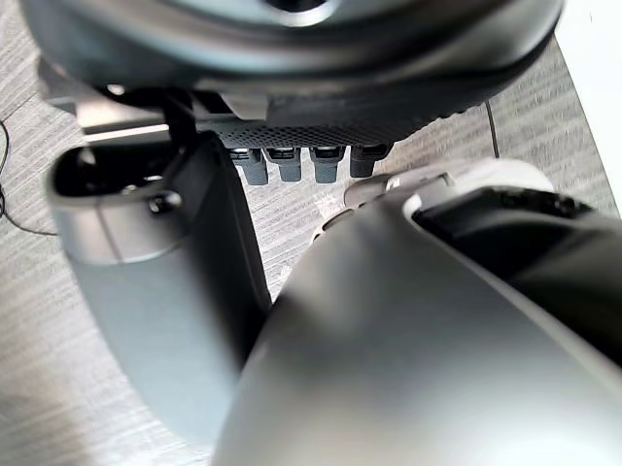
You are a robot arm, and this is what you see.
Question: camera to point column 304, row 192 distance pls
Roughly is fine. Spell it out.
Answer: Sixty-six centimetres.

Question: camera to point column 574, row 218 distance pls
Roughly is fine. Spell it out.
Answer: Seven centimetres.

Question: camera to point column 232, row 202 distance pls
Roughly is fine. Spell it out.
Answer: Six centimetres.

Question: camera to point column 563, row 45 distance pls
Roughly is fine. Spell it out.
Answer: Fifty-four centimetres.

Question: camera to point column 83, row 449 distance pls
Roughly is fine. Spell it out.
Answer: Ninety centimetres.

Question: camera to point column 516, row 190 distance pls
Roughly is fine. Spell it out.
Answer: Ten centimetres.

